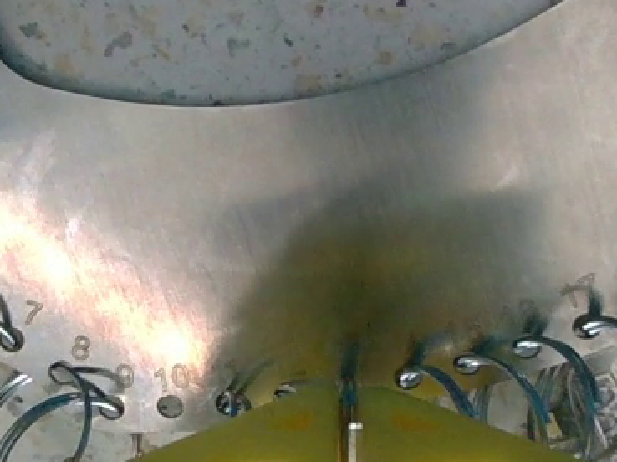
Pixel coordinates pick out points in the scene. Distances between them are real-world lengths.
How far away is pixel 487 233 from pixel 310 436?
42mm

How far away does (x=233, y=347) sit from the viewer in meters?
0.107

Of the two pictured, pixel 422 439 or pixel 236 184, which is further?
pixel 236 184

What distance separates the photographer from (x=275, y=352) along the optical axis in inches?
4.19

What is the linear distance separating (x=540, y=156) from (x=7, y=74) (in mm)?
82

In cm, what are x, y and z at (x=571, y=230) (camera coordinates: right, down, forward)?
(4.0, 0.0, 9.9)

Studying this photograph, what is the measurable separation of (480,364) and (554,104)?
0.136ft

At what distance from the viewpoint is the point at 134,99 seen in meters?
0.100

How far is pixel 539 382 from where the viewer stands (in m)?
0.104

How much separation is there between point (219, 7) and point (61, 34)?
25 millimetres

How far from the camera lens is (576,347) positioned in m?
0.102

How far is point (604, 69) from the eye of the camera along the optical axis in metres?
0.092

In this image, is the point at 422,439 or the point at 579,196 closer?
the point at 422,439

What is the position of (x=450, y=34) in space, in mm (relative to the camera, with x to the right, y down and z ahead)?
(21, -29, 93)

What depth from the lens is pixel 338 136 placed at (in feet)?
0.321

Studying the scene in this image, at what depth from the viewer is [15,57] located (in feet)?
0.327

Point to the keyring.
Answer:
(589, 379)
